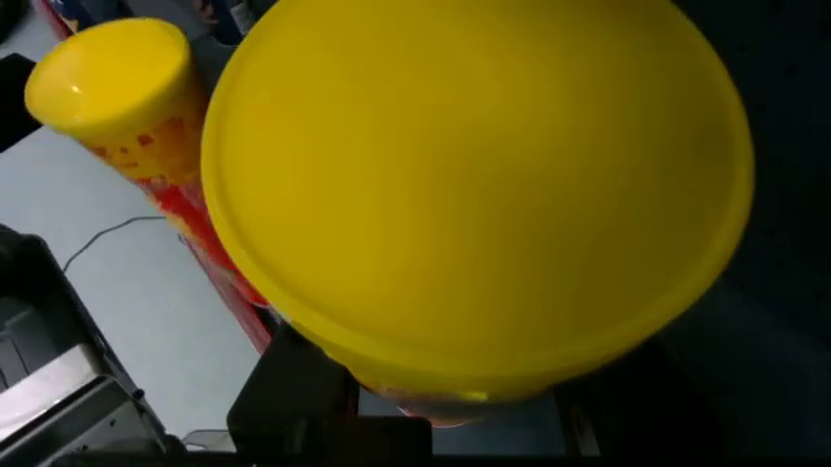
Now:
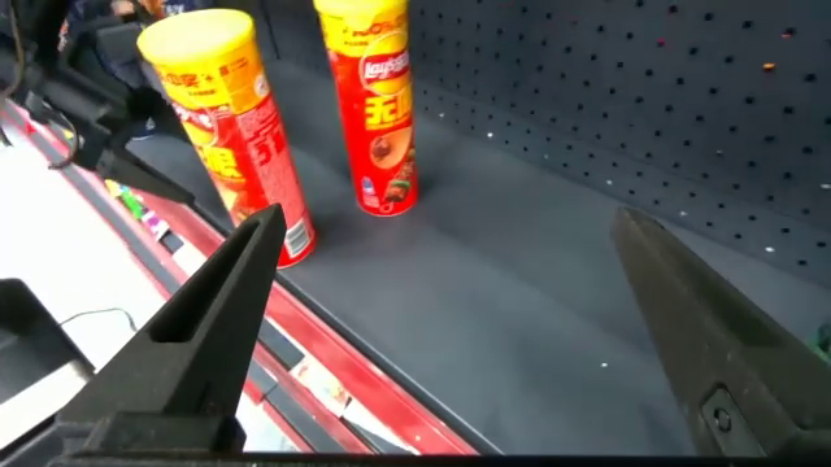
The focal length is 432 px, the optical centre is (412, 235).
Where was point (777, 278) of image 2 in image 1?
out of view
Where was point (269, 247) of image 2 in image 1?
on the gripper
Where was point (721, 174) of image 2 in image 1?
out of view
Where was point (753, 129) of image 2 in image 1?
out of view
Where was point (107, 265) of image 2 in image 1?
hidden
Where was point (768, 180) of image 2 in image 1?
out of view
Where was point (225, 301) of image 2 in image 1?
on the gripper
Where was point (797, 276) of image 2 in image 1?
out of view
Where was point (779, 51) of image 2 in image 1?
out of view
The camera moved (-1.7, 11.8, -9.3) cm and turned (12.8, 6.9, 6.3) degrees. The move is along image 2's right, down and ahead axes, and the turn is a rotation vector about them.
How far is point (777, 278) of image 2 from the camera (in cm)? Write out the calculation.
Same point in image 1: out of view, so can't triangulate
Depth by eye ≈ 37.7 cm
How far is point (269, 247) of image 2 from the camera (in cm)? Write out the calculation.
Same point in image 1: it moves with the camera, so can't triangulate
Depth by eye ≈ 11.6 cm
